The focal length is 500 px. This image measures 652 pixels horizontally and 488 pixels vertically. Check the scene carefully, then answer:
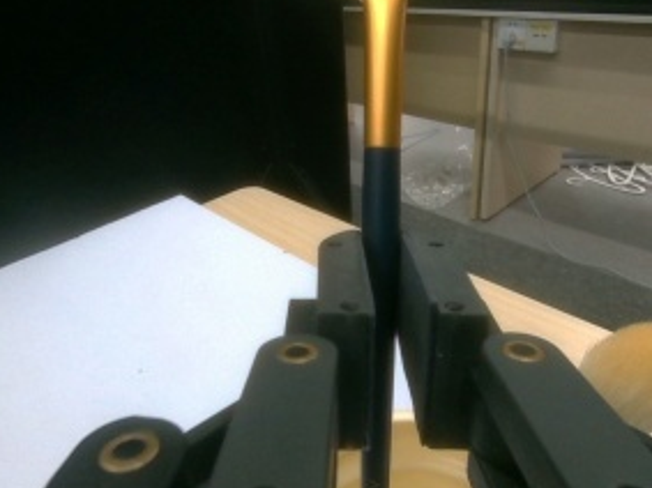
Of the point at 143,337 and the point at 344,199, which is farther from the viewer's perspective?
the point at 344,199

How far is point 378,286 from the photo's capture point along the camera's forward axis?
3.68 inches

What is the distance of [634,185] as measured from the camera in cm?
183.9

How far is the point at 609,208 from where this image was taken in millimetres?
1721

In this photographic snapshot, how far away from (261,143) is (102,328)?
0.849 meters

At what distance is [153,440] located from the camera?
5.8 centimetres

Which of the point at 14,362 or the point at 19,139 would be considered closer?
the point at 14,362

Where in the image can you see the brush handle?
(381, 206)

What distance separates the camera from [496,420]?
65 mm

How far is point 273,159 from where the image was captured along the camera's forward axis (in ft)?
4.035

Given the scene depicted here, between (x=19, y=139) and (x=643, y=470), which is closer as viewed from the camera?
(x=643, y=470)

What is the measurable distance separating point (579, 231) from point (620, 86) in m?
0.544

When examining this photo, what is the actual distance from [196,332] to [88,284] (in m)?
0.133

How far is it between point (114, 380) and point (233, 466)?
32.4 cm

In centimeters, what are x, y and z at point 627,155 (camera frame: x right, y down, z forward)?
(78.5, -23.1, 128.3)

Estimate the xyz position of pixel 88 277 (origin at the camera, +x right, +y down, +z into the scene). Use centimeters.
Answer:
(-21.1, 3.0, 44.8)

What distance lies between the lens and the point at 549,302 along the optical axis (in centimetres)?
135.2

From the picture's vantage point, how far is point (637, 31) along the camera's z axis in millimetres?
1137
